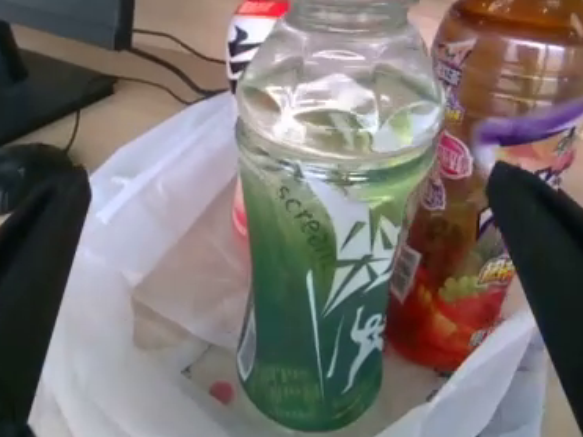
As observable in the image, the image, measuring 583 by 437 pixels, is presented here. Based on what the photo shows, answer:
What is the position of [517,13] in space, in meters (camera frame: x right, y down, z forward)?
(0.079, -0.072, 0.183)

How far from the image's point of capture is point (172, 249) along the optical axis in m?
0.318

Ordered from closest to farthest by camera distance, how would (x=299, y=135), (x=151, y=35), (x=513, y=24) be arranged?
(x=299, y=135) < (x=513, y=24) < (x=151, y=35)

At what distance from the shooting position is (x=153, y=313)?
291mm

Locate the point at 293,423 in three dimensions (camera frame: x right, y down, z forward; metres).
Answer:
(0.000, 0.090, 0.229)

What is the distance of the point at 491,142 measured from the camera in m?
0.198

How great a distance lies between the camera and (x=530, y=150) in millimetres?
197

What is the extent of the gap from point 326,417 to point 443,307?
3.17 inches

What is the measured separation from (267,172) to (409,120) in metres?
0.043

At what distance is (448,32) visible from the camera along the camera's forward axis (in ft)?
0.649

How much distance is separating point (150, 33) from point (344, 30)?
22.53 inches

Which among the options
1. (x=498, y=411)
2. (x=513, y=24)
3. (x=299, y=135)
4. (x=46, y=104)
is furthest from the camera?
(x=46, y=104)

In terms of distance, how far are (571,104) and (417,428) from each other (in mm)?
126

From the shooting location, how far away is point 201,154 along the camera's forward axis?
1.080 ft

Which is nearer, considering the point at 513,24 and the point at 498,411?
the point at 513,24

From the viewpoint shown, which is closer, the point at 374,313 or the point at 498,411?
the point at 374,313

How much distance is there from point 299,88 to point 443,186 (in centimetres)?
10.5

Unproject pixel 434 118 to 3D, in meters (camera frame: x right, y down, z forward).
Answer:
(0.041, -0.029, 0.150)

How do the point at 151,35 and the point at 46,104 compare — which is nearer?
the point at 46,104

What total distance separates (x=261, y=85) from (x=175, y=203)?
0.615 feet

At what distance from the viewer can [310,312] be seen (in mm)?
185

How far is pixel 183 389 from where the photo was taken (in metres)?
0.254

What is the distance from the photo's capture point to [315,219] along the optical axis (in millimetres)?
157
